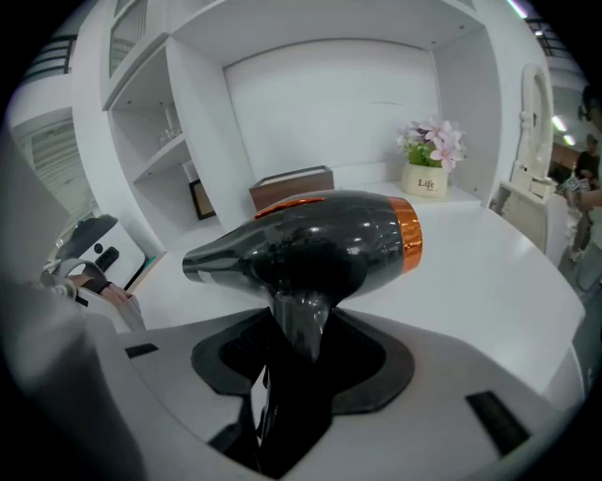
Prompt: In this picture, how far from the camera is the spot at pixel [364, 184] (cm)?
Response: around 42.6 cm

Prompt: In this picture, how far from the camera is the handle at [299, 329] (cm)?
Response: around 7.9 cm

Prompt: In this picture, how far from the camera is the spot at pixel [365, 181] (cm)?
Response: around 43.7 cm

